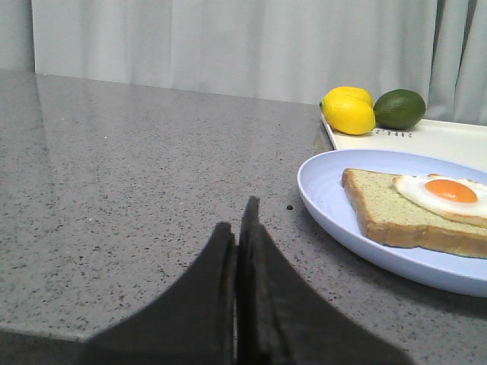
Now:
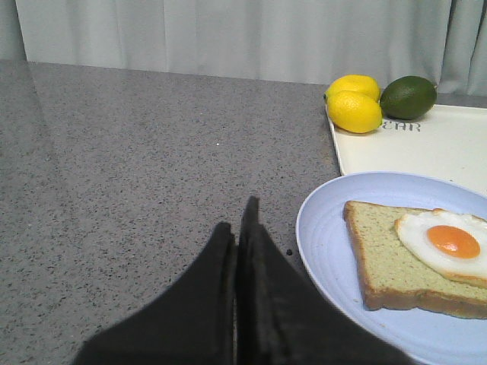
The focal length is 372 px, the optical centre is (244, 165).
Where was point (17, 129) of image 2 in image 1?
[21, 114]
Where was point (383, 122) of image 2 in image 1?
[376, 129]
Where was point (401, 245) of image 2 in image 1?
[400, 196]
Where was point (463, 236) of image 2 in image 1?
[461, 187]
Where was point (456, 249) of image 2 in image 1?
[454, 195]
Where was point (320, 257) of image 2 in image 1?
[321, 209]
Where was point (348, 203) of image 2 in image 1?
[347, 169]
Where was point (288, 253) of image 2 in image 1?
[288, 209]
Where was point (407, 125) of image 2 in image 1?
[399, 133]
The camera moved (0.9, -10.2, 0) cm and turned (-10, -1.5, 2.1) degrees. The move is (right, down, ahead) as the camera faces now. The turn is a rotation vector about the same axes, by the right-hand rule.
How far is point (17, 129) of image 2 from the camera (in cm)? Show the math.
In image 1: (21, 114)
Lens distortion: small
With the camera's turn undone = (21, 114) rotated by (10, 1.5, -2.1) degrees = (23, 55)
Shift in y = 55 - 129 = -74 px
Pixels from centre = 55 - 165 = -110 px
Depth = (focal length * move down - pixels from centre * move ahead) / shift = (372 * (-10.2) - (-110) * 0) / (-74) = (-3794.4 - 0) / (-74) = -3794.4 / (-74) = 51.3 cm
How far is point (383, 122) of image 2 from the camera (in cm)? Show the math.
In image 1: (376, 129)
Lens distortion: small
With the camera's turn undone = (376, 129) rotated by (10, 1.5, -2.1) degrees = (389, 56)
Shift in y = 56 - 122 = -66 px
Pixels from centre = 56 - 165 = -109 px
Depth = (focal length * move down - pixels from centre * move ahead) / shift = (372 * (-10.2) - (-109) * 0) / (-66) = (-3794.4 - 0) / (-66) = -3794.4 / (-66) = 57.5 cm
